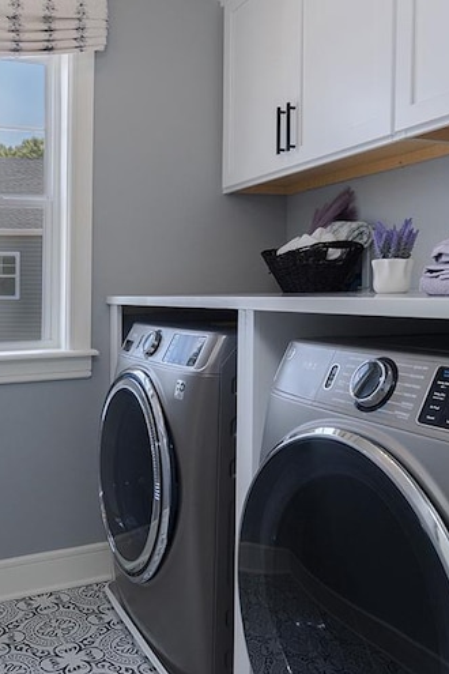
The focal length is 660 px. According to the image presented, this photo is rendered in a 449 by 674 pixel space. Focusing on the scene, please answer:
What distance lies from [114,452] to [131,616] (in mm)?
525

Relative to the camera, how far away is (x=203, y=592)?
164cm

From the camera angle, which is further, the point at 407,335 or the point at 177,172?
the point at 177,172

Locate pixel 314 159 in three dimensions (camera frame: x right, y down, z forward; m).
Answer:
(0.28, -0.55, 2.08)

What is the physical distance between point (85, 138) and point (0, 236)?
47 cm

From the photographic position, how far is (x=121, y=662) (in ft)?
6.27

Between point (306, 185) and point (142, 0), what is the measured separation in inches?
37.1

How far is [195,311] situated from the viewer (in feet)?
8.10

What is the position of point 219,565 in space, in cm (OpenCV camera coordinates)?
(-2, 56, 163)

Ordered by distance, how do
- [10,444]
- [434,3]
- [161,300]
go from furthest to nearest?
[10,444] > [161,300] > [434,3]

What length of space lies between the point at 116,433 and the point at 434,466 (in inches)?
52.0

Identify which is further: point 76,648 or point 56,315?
point 56,315

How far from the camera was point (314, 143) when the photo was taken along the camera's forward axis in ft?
6.75

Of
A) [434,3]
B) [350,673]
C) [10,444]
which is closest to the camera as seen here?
[350,673]

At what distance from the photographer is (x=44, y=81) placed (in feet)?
7.83

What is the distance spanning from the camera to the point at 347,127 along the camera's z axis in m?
1.92

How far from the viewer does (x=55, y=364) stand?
2.37 meters

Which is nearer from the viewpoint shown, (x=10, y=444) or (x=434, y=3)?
(x=434, y=3)

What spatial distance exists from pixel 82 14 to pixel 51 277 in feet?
3.11

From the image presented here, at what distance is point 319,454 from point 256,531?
0.27 meters

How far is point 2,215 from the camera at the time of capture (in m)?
2.33

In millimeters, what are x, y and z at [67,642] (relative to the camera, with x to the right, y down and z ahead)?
(-489, 942, 2013)

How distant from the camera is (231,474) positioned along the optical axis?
5.36 ft
